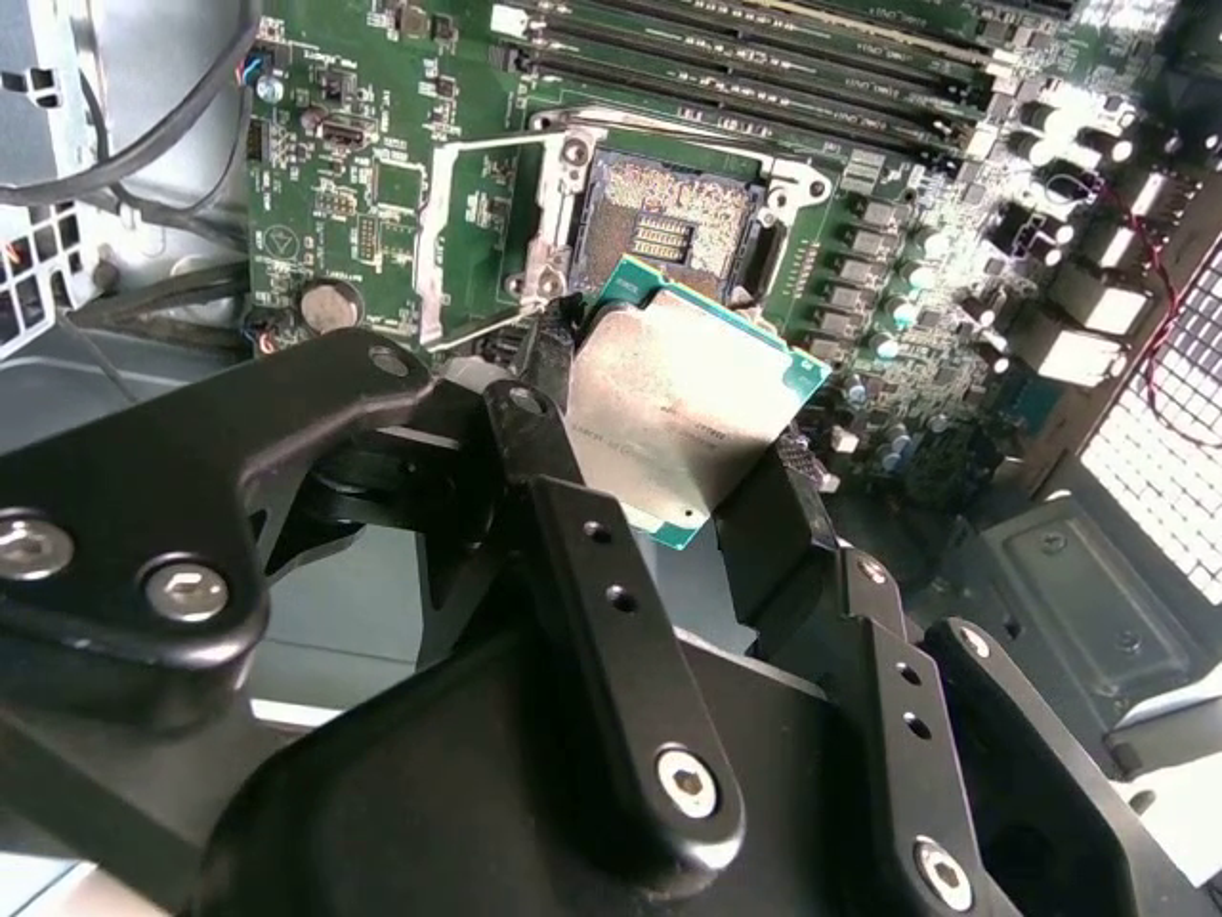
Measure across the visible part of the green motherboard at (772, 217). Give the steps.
Real span ~ 28.3 cm
Edges: (252, 217), (1068, 217)
Span in the image = 1068 - 252 = 816 px
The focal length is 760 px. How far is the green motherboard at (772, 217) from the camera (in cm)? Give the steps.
Distance from the camera = focal length * real span / span in the image = 760 * 28.3 / 816 = 26.4 cm
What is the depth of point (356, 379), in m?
0.10
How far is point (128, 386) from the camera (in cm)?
27.2
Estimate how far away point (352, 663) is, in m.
0.35
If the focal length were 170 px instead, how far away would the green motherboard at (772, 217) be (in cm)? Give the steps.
Distance from the camera = focal length * real span / span in the image = 170 * 28.3 / 816 = 5.9 cm
